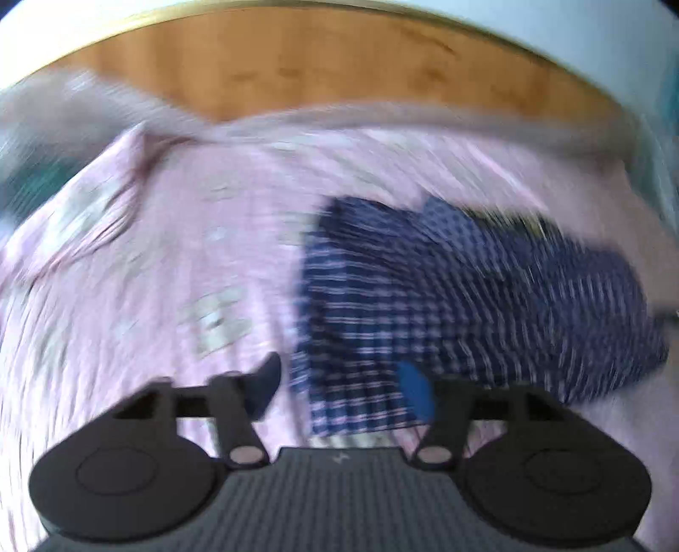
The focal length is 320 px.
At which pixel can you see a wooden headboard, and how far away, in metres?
(323, 64), 0.383 metres

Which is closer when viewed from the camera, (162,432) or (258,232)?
(162,432)

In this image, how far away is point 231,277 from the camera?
0.269 meters

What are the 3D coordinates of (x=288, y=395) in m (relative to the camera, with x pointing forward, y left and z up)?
(0.211, 0.039, -0.070)

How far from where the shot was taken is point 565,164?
53.3 cm

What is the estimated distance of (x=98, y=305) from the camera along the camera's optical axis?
9.22 inches

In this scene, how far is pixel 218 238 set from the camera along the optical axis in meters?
0.296

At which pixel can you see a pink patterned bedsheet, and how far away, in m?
[178, 238], 0.292 m

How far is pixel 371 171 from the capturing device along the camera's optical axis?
391mm

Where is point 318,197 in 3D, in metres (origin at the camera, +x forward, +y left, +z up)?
(0.347, 0.029, 0.108)

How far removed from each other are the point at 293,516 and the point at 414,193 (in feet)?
1.232

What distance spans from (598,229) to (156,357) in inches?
24.32

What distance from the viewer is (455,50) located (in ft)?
1.293

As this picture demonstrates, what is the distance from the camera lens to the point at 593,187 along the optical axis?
1.639ft

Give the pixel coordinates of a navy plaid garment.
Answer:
(446, 306)

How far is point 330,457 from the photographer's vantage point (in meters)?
0.062

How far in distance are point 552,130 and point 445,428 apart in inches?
30.17

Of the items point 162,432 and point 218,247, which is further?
point 218,247

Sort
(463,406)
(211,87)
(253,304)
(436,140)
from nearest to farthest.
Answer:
(463,406)
(253,304)
(211,87)
(436,140)

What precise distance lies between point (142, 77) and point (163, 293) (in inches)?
13.02
